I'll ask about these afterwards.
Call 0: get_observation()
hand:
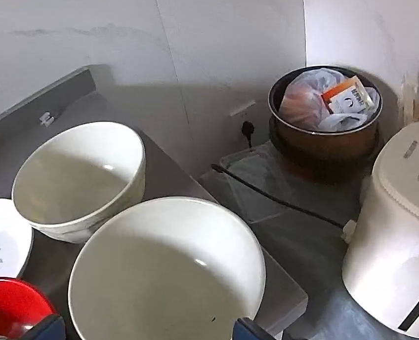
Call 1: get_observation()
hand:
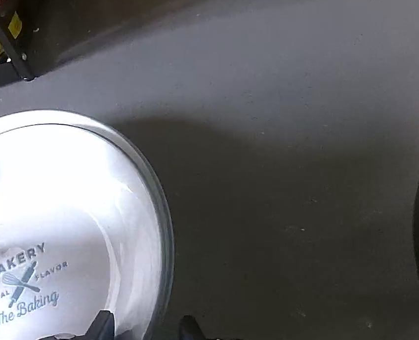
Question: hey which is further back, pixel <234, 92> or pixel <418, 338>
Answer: The farther one is pixel <234, 92>.

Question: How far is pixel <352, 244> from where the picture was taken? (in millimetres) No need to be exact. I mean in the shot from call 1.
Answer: I'd say 199 millimeters.

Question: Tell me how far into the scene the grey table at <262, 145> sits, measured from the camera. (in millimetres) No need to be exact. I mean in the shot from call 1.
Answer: It's roughly 237 millimeters from the lens.

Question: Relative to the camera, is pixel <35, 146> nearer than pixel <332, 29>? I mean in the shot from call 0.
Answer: Yes.

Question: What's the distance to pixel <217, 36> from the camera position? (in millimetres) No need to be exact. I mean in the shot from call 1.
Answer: Looks like 299 millimeters.

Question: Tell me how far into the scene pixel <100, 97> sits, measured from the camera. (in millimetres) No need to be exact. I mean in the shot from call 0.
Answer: It's 573 millimeters away.

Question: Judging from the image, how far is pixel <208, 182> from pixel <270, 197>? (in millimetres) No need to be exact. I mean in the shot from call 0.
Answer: Roughly 125 millimeters in a straight line.

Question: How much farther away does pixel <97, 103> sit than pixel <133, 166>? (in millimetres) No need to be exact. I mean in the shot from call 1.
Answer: Just about 103 millimeters.

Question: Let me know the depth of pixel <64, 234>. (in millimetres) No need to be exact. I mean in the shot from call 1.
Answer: Its depth is about 182 millimeters.

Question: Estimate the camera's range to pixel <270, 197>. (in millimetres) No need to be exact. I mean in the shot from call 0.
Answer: Roughly 652 millimeters from the viewpoint.

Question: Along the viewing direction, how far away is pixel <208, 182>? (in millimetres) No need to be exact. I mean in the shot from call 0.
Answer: Its depth is about 708 millimeters.

